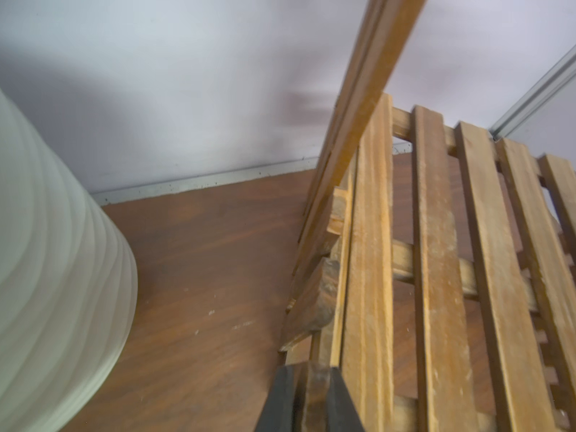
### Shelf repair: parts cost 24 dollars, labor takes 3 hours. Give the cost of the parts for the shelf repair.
The parts cost 24 dollars.

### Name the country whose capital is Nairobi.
Kenya

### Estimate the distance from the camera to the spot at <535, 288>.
119mm

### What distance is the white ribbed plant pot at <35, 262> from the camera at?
102mm

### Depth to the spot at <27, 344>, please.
106mm

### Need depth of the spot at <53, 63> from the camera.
188mm

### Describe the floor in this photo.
The floor is brown and looks like wood.

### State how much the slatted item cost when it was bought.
Can't tell from the photo.

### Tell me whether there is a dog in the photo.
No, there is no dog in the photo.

